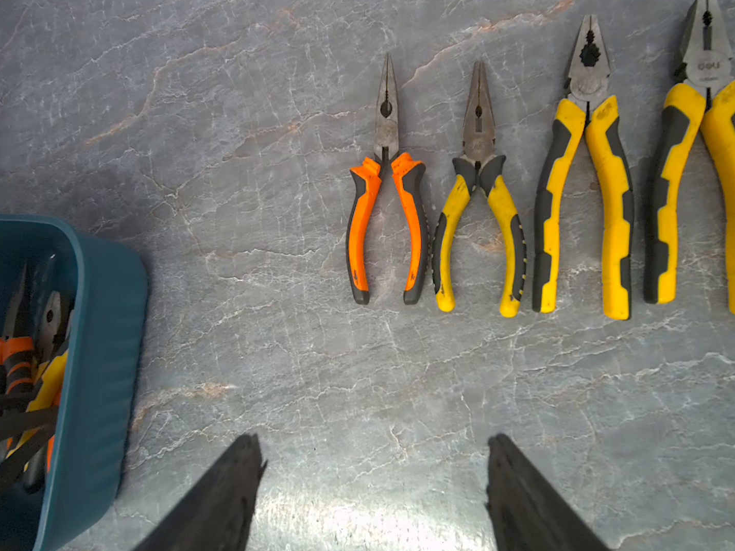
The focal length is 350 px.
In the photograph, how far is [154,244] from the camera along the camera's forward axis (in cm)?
31.5

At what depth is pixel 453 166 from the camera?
24.7cm

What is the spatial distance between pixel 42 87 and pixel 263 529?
482 mm

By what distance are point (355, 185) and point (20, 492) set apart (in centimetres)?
39.7

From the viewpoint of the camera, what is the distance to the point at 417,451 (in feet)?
0.777

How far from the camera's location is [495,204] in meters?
0.224

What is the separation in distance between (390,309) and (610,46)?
0.724 feet

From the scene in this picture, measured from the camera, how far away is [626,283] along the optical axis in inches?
7.75

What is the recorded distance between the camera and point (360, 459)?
0.247m

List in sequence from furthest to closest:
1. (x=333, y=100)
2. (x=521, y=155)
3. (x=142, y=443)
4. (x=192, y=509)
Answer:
(x=142, y=443) → (x=333, y=100) → (x=521, y=155) → (x=192, y=509)

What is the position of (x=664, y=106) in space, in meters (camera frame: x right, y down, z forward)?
(0.180, -0.095, 0.205)

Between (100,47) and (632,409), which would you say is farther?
(100,47)

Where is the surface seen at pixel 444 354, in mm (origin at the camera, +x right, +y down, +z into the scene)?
(53, 49, 237)

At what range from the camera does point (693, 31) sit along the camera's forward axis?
0.198 metres

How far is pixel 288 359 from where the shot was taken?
0.268 meters

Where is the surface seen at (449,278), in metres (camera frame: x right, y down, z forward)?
(0.055, 0.001, 0.228)

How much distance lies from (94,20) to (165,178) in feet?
0.695

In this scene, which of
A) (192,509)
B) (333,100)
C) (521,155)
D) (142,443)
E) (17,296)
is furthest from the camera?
(17,296)

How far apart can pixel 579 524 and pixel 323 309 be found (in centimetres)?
21.1

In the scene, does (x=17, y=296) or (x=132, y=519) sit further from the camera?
(x=17, y=296)

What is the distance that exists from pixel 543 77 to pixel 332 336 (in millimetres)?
226

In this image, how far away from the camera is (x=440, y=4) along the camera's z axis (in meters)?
0.258
